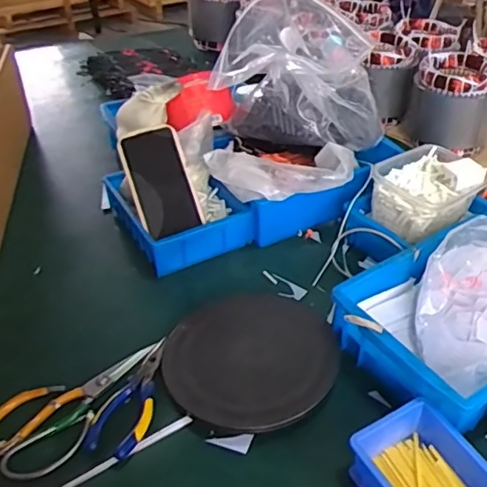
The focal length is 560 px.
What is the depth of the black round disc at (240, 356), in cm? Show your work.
Edge pixels: (160, 364), (340, 364)
True span ≈ 20.5 cm
Span in the image = 340 - 160 = 180 px
Depth = focal length · true span / span in the image = 560 · 20.5 / 180 = 63.8 cm
